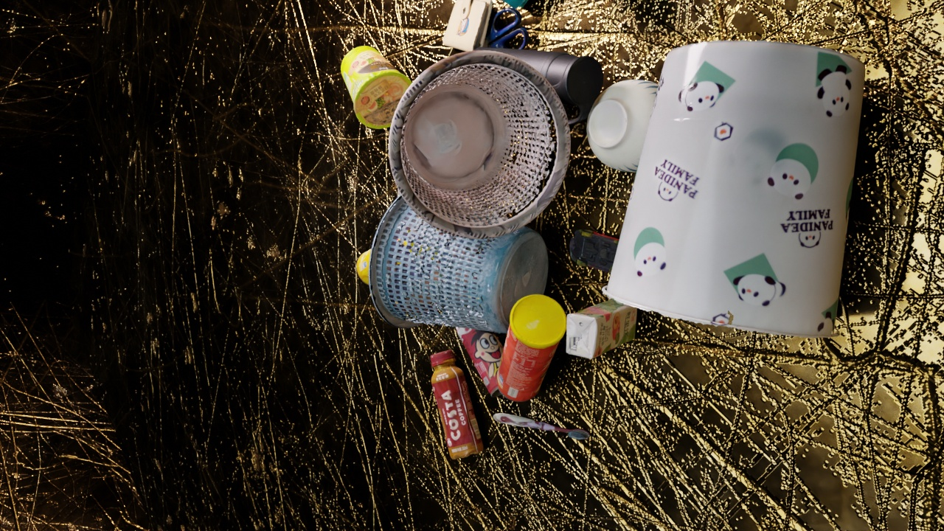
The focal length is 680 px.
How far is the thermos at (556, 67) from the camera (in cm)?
92.4
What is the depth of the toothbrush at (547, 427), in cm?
102.7
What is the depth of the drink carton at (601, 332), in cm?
86.0
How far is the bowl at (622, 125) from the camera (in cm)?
84.8
